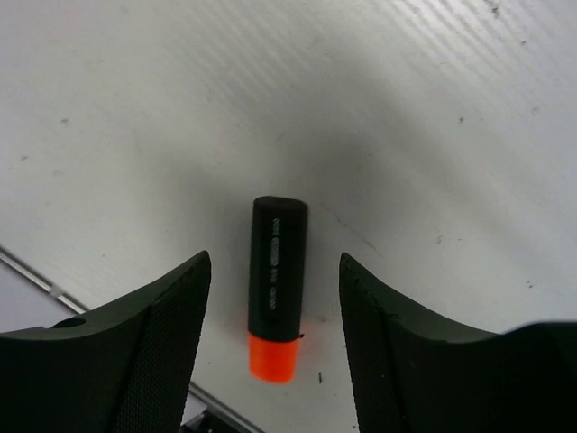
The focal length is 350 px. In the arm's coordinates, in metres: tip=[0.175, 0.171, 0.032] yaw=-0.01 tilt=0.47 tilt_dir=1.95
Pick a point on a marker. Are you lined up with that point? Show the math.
Marker: at (278, 244)
Going straight down, the gripper lands at: (277, 253)
Offset right in the picture ~ 0.000 m
Offset up in the picture ~ 0.004 m
Picture right, in the arm's axes = (cos(yaw), sin(yaw)) = (cos(-0.01), sin(-0.01)) = (1.000, -0.010)
Picture up, in the arm's axes = (-sin(yaw), cos(yaw)) = (0.010, 1.000)
Move = offset right * picture right + offset up * picture up = 0.000 * (1.000, -0.010) + 0.004 * (0.010, 1.000) = (0.000, 0.004) m
Target = tip + move = (0.175, 0.171) + (0.000, 0.004) = (0.175, 0.175) m
Length of the move = sqrt(0.000**2 + 0.004**2) = 0.004 m
Lined up (within 0.02 m)? 0.004 < 0.02, so yes
